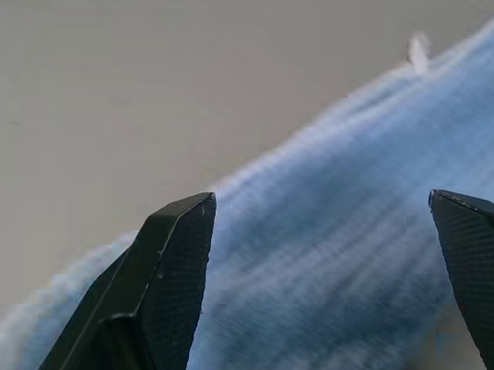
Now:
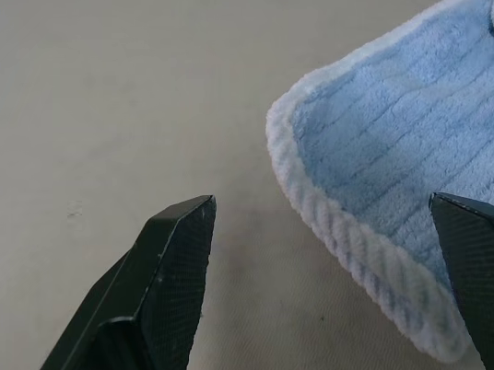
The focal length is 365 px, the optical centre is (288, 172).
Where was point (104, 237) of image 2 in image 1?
hidden
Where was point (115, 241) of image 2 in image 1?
hidden
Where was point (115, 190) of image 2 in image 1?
hidden
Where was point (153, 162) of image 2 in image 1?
hidden
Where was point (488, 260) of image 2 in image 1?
on the gripper
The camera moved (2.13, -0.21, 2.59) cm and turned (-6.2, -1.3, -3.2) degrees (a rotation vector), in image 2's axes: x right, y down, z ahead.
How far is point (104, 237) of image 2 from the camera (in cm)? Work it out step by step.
In image 1: hidden, so can't triangulate
Depth by eye: about 13.0 cm
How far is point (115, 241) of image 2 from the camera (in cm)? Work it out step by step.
In image 1: hidden, so can't triangulate
Depth by eye: about 12.9 cm
